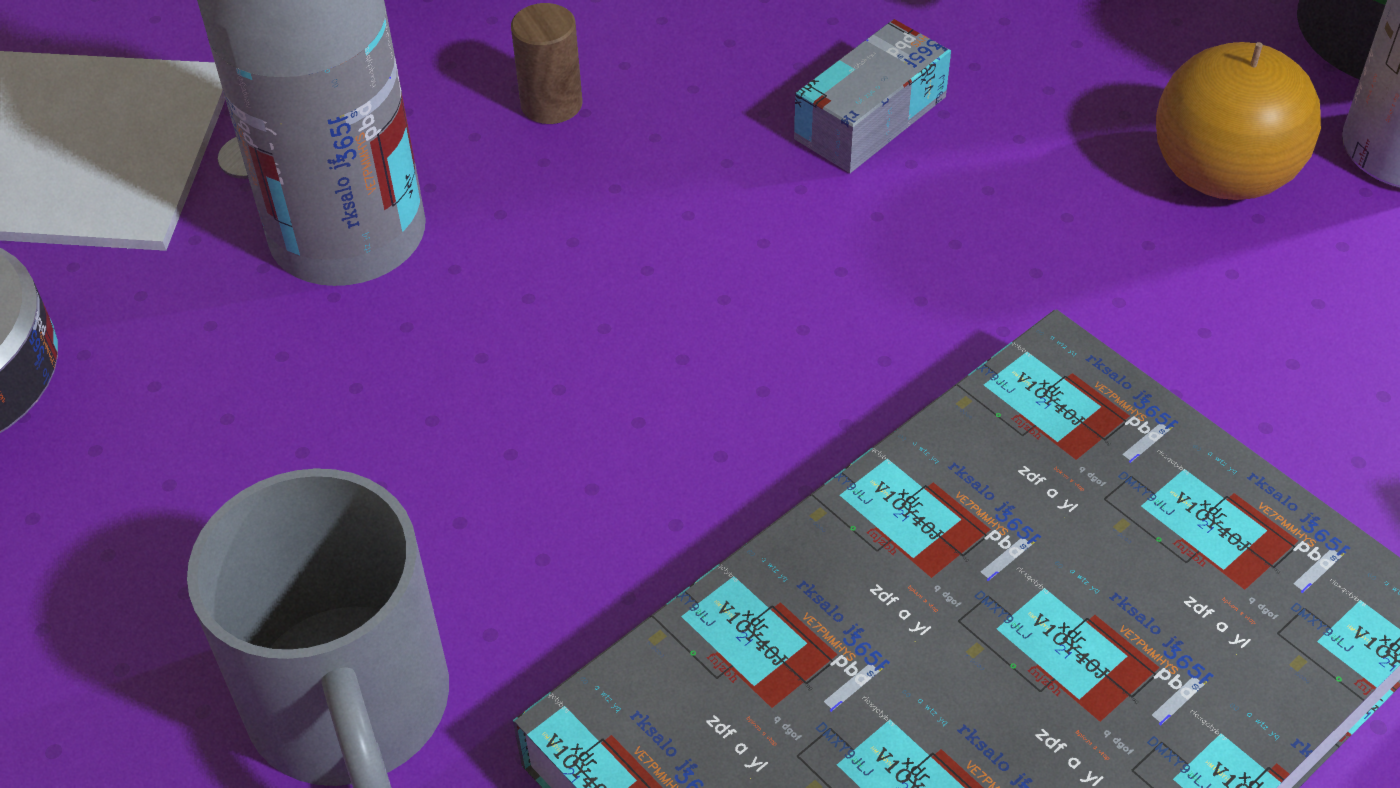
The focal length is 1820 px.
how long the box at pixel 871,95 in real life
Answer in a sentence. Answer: I'd put the box at pixel 871,95 at 2.7 inches.
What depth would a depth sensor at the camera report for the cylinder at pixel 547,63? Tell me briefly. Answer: Roughly 29.2 inches.
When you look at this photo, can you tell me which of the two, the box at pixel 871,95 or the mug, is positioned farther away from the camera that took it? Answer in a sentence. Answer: I think the box.
